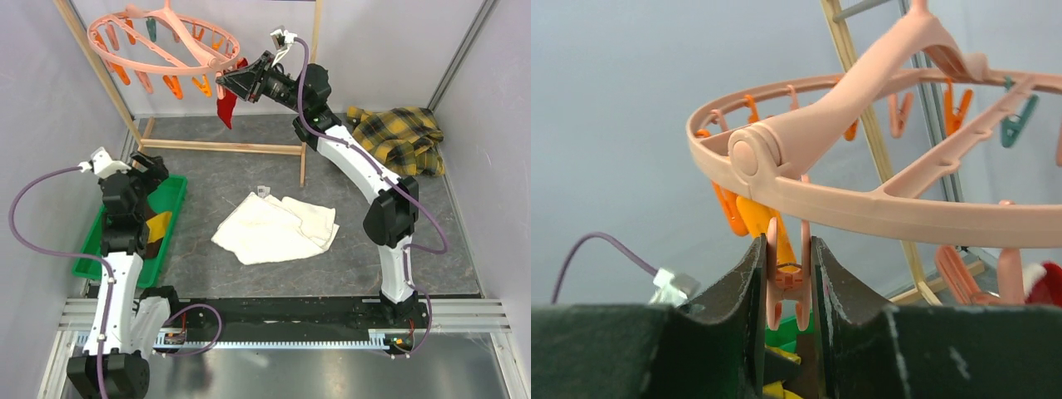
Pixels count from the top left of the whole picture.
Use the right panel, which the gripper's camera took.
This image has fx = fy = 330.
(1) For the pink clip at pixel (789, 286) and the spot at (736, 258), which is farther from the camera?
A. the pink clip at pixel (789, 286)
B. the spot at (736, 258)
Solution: B
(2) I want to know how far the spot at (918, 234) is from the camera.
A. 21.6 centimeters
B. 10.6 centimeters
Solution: B
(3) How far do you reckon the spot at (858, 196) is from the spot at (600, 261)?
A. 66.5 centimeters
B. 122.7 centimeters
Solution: A
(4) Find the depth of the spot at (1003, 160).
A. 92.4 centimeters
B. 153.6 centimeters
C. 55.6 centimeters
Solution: C
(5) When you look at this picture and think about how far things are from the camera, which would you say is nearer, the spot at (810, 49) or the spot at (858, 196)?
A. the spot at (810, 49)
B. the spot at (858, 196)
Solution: B
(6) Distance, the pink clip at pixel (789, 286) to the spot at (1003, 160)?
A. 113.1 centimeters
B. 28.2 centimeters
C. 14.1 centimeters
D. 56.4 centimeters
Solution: D
